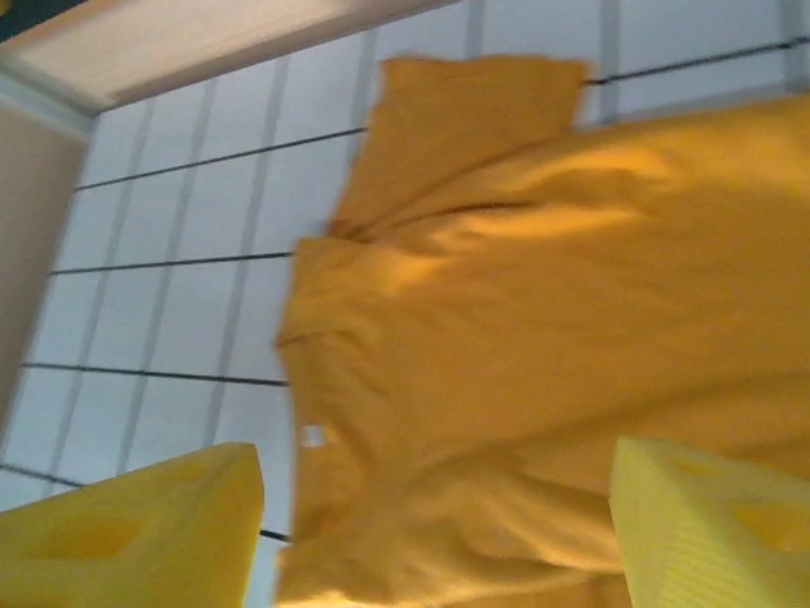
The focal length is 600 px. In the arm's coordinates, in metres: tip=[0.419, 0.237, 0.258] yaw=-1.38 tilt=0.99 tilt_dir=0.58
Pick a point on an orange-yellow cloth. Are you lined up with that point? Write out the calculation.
Orange-yellow cloth: pixel (529, 292)
Spot straight below the gripper: (689, 498)
Error right in the picture ~ -0.068 m
Error up in the picture ~ 0.115 m
Picture right, in the arm's axes = (cos(yaw), sin(yaw)) = (cos(-1.38), sin(-1.38)) = (0.190, -0.982)
Picture up, in the arm's axes = (-sin(yaw), cos(yaw)) = (0.982, 0.190)
Move = error right * picture right + error up * picture up = -0.068 * (0.190, -0.982) + 0.115 * (0.982, 0.190) = (0.100, 0.089) m
Target = tip + move = (0.419, 0.237) + (0.100, 0.089) = (0.519, 0.326) m
Distance to move = sqrt(0.100**2 + 0.089**2) = 0.134 m
Lined up (within 0.02 m)? 0.134 >= 0.02, so no
